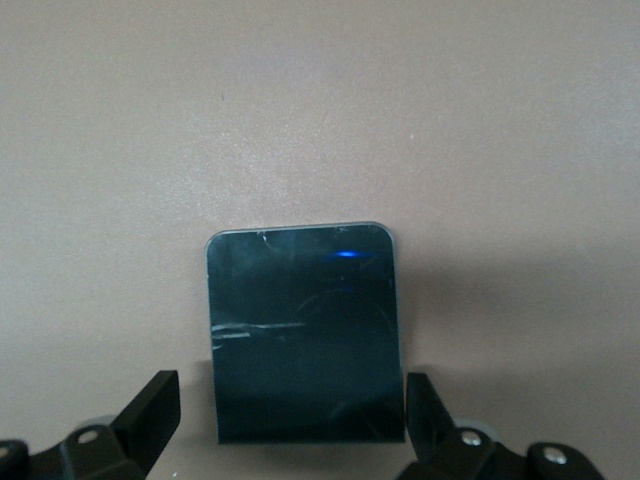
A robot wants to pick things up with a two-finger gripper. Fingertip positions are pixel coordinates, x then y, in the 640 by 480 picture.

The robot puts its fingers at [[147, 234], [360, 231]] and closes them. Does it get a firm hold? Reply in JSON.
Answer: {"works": false, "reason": "finger_hits_object"}

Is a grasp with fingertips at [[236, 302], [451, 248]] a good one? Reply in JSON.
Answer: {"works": false, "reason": "finger_hits_object"}

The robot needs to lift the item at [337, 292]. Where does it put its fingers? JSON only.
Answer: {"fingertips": [[199, 334], [418, 326]]}

